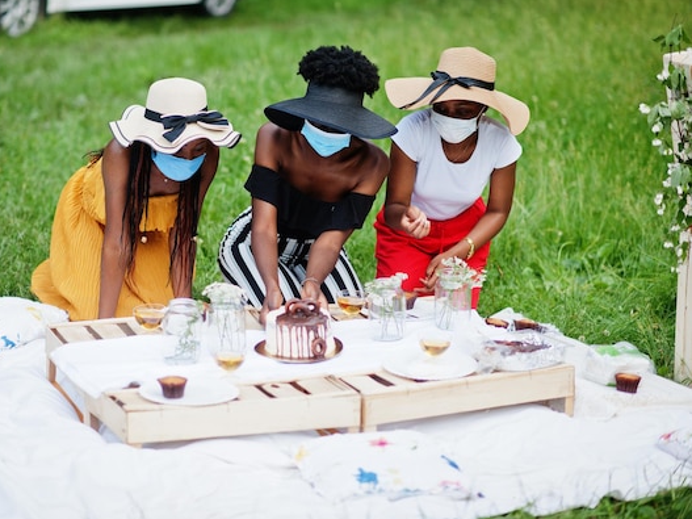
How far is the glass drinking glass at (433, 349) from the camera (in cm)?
410.9
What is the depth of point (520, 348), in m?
4.238
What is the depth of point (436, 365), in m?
4.160
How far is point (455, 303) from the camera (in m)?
4.574
